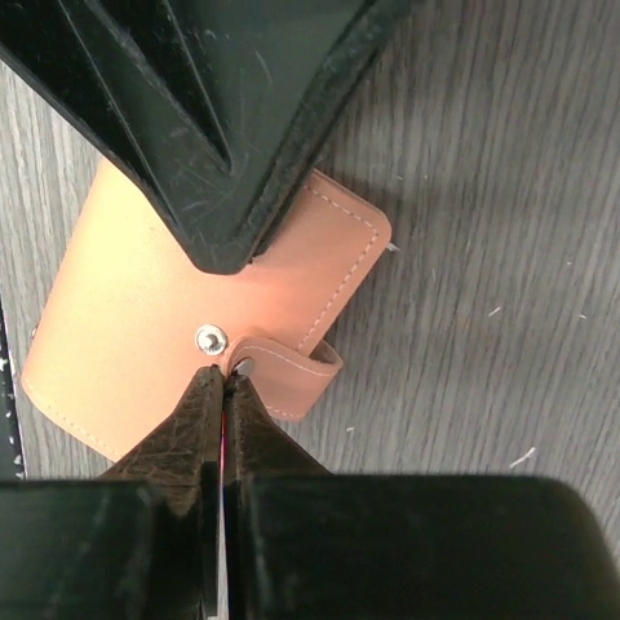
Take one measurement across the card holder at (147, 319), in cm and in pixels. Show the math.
True size ≈ 8.4 cm
Edge pixels: (63, 258), (341, 362)
Apparent size = √((341 - 63)² + (362 - 258)²) = 297 px
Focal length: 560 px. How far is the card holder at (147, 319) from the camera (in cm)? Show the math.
Depth = focal length · true size / apparent size = 560 · 8.4 / 297 = 15.8 cm
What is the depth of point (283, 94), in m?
0.09
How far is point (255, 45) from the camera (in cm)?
8.3
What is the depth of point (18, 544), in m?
0.03
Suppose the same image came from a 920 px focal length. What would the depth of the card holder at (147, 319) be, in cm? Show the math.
Depth = focal length · true size / apparent size = 920 · 8.4 / 297 = 26.0 cm
